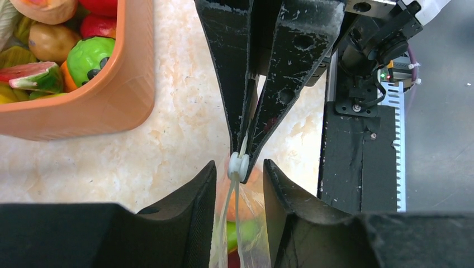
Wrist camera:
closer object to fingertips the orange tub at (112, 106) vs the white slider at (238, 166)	The white slider.
